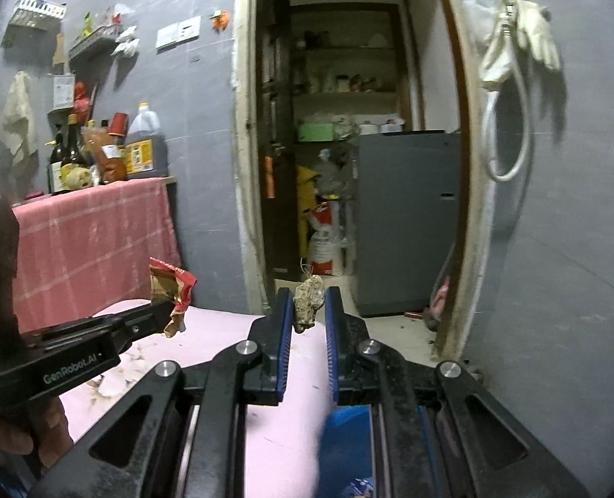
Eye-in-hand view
1. Are the camera and the surface at column 466, row 171 separated by more than 2000 millimeters? Return a boolean.
false
2. How do the surface at column 319, row 42 and the surface at column 151, row 313 compare, which is closer to the camera? Use a full sentence.
Measured from the camera, the closer of the surface at column 319, row 42 and the surface at column 151, row 313 is the surface at column 151, row 313.
3. The surface at column 382, row 195 and the surface at column 479, row 90: which one is nearer to the camera? Use a full sentence.
Comparing the surface at column 382, row 195 with the surface at column 479, row 90, the nearer to the camera is the surface at column 479, row 90.
4. Give the depth of the surface at column 342, row 102 relative to the camera. Use millimeters. Use a full sentence.
The distance from the camera to the surface at column 342, row 102 is 1747 millimeters.
5. Report the depth value at the surface at column 230, row 434. Use millimeters. Use a full sentence.
The z-distance from the camera to the surface at column 230, row 434 is 48 millimeters.
